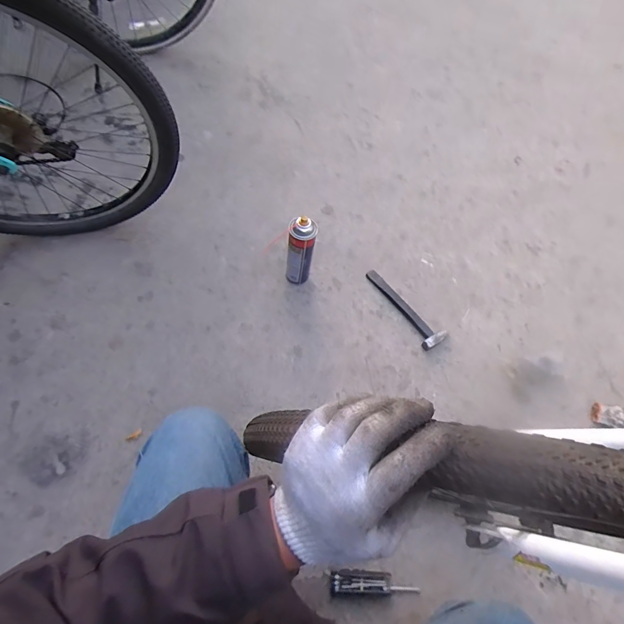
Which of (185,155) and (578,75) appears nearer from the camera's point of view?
(185,155)

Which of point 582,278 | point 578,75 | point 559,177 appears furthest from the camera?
point 578,75

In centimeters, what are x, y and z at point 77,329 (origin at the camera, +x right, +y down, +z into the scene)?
(-55.9, 4.2, 93.3)

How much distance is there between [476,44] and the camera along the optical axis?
174.0 centimetres

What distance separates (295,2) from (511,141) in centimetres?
113.9

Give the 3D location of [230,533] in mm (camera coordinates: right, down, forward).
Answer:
(-69, 187, 332)

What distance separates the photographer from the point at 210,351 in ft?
3.184

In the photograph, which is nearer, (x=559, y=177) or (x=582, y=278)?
(x=582, y=278)

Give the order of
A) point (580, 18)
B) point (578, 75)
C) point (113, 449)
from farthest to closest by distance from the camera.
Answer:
point (580, 18) → point (578, 75) → point (113, 449)

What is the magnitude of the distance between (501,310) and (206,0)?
129.3cm

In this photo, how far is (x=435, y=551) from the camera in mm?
789

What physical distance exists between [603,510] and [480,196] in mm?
1225

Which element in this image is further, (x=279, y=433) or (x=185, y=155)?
(x=185, y=155)

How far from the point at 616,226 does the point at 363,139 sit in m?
0.912

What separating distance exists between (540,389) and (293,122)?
1.216 m

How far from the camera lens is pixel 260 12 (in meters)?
1.659

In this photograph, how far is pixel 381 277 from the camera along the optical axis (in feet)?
3.637

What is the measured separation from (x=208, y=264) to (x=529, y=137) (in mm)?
1313

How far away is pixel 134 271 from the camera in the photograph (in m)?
1.007

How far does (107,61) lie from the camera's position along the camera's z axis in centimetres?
76.0

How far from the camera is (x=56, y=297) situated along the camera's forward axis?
94.5 cm

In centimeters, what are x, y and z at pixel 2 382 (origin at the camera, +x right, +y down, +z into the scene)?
(-65.7, 15.0, 83.3)

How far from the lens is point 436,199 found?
128.2 centimetres
